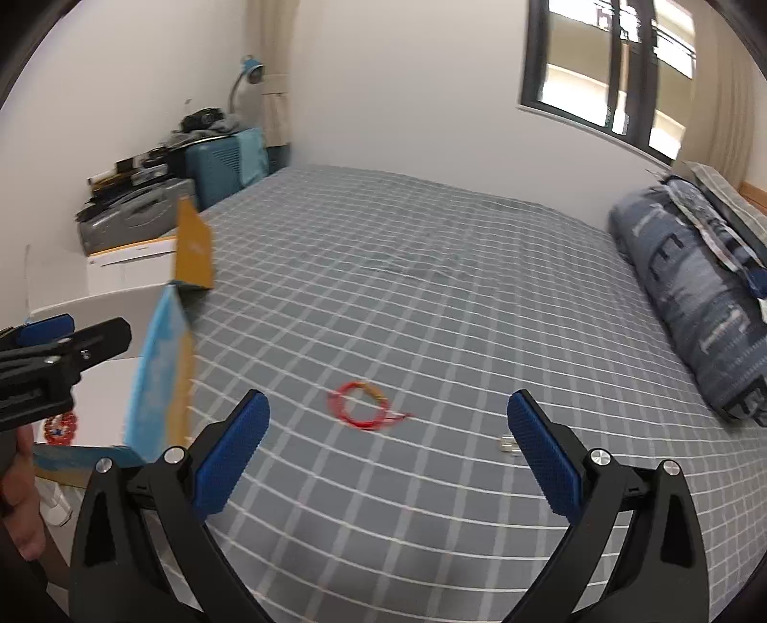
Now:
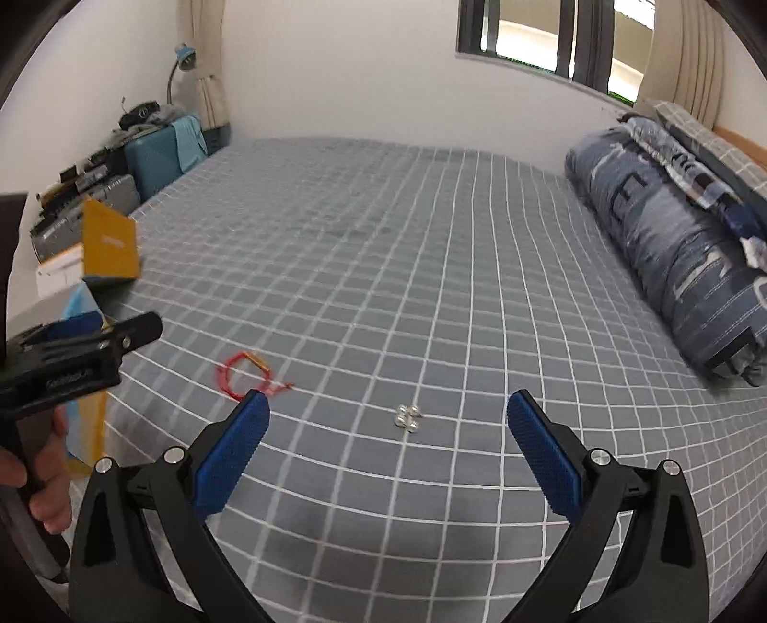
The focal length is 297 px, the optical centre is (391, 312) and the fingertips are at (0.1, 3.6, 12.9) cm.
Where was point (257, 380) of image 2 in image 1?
[374, 409]
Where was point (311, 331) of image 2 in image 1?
[418, 366]
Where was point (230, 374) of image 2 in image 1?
[343, 402]
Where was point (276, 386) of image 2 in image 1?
[395, 416]
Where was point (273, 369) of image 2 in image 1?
[389, 399]
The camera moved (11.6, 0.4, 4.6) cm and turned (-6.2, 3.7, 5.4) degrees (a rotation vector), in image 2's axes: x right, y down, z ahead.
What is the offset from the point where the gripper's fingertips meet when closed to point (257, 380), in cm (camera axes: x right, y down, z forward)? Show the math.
Match in image 1: (374, 409)
Lens distortion: too large to triangulate
Estimated depth ≈ 29.9 cm
Right of the camera ≈ -14.9 cm
Down from the camera ≈ 7.6 cm
From the fingertips = (right, down, depth) − fingertips = (-14.9, 7.6, 29.9) − (0.1, 3.6, 12.9) = (-15.0, 4.0, 17.0) cm
Would the fingertips close on that exact spot? no
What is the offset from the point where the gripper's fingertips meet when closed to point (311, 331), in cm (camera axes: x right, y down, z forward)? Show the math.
Match in image 1: (418, 366)
Lens distortion: small
With the camera's turn undone = (418, 366) rotated by (6.2, -3.7, -5.4) degrees = (402, 331)
Parallax in x = 402 − 311 = 91 px
Pixels from centre = 402 − 391 = 11 px
Depth = (focal length × move right − pixels from centre × move ahead) / parallax = (297 × 11.6 − 11 × 4.6) / 91 = (3445.2 − 50.6) / 91 = 3394.6 / 91 = 37.3 cm
Right of the camera ≈ -10.4 cm
Down from the camera ≈ 2.5 cm
From the fingertips = (right, down, depth) − fingertips = (-10.4, 2.5, 37.3) − (0.1, 3.6, 12.9) = (-10.5, -1.1, 24.4) cm
Would the fingertips close on that exact spot? no
